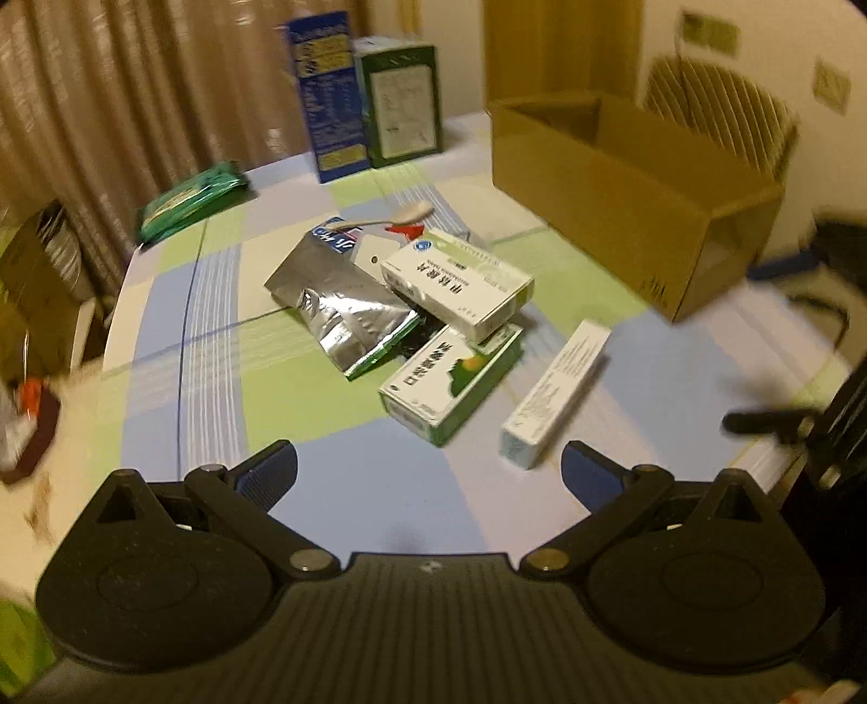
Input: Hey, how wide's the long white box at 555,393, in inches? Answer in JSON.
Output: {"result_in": 1.2}
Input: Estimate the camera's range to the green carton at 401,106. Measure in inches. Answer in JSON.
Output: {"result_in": 21.5}
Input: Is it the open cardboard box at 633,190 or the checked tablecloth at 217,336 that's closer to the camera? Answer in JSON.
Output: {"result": "open cardboard box"}
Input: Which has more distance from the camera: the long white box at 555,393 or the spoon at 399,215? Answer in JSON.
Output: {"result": "spoon"}
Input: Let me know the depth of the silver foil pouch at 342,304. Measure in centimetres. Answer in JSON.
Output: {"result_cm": 36.8}
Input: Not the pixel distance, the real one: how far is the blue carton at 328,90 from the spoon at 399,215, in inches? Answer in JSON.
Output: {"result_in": 9.5}
